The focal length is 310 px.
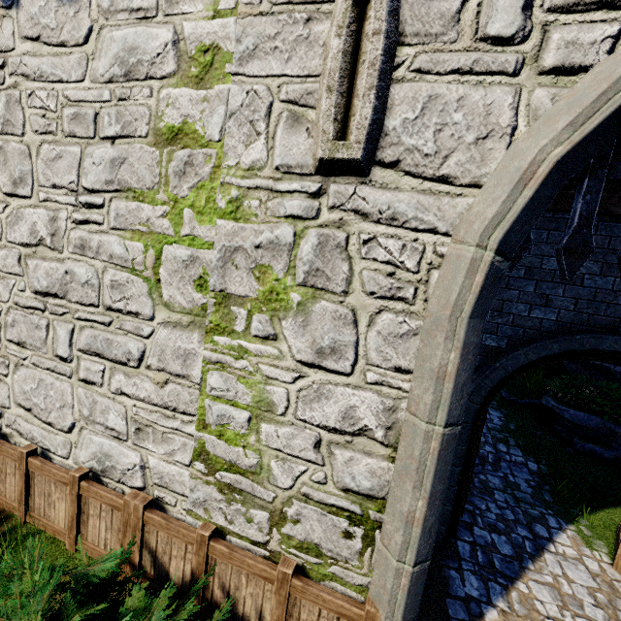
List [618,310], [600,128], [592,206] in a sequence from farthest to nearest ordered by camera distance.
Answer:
[618,310] > [592,206] > [600,128]

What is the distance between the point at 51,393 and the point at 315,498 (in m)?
4.00

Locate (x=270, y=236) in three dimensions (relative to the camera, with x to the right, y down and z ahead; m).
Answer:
(-0.41, -0.76, 3.16)

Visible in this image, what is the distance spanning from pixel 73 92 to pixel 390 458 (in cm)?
558

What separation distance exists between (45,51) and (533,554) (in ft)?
34.2

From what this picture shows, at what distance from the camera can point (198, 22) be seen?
10.6 ft

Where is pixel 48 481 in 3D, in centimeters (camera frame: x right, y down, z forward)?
(-367, 240, 434)

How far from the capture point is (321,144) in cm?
279

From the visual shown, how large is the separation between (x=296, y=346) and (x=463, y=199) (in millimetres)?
2017

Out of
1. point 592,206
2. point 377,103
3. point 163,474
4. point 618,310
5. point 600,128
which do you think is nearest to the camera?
point 600,128

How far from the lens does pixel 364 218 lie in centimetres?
286

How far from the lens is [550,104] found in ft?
7.77

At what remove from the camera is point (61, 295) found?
4.19 metres

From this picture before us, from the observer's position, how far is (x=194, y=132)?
3.36 meters

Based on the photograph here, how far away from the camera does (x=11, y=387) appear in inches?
185

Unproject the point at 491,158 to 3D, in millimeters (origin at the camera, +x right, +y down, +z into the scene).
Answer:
(1466, -1230, 2516)

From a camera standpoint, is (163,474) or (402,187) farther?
(163,474)

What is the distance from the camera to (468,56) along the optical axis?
8.21ft

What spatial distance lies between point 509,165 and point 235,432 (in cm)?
360

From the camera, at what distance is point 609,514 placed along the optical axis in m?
6.60

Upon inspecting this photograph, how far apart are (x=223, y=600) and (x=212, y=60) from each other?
234 inches

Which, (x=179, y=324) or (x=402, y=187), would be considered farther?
(x=179, y=324)

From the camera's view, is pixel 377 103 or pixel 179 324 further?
pixel 179 324
